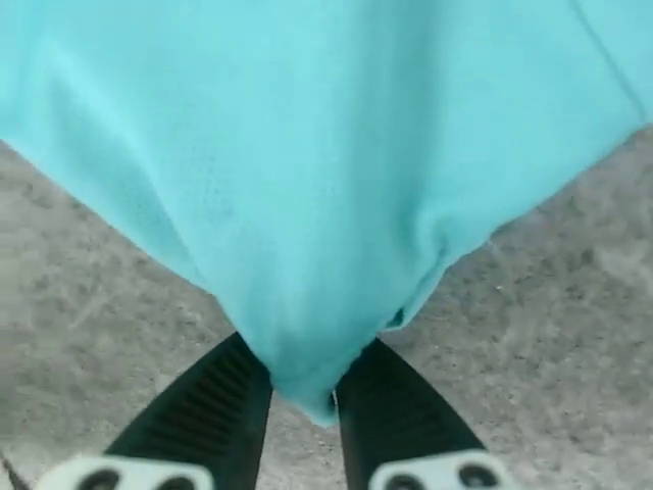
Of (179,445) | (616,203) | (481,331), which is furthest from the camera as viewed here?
(481,331)

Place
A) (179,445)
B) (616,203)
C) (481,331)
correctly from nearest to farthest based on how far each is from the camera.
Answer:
1. (179,445)
2. (616,203)
3. (481,331)

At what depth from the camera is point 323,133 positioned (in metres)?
0.096

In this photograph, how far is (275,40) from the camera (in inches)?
3.56

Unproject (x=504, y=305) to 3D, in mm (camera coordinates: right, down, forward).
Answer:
(43, 15, 118)

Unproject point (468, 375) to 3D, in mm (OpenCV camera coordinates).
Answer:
(37, 37, 130)

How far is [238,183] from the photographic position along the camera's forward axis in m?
0.105

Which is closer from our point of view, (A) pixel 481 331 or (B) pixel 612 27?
(B) pixel 612 27

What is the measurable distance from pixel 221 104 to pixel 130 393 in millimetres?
110

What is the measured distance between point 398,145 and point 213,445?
0.068 meters

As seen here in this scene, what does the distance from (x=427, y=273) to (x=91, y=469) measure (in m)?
0.075

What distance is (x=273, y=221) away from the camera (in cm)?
10.7

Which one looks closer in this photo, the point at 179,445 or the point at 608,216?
the point at 179,445

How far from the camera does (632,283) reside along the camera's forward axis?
0.360 feet

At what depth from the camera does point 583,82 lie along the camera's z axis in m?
0.087

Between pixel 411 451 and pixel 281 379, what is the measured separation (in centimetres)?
4.6

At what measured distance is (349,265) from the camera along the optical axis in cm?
10.7

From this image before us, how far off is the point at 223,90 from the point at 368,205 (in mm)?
39

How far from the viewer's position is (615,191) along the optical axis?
101 mm

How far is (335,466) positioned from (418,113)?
0.400 feet

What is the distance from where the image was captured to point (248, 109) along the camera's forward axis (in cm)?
9.8

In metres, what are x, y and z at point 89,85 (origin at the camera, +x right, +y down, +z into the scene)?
(-0.053, -0.034, 0.099)

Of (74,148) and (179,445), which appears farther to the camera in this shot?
(74,148)
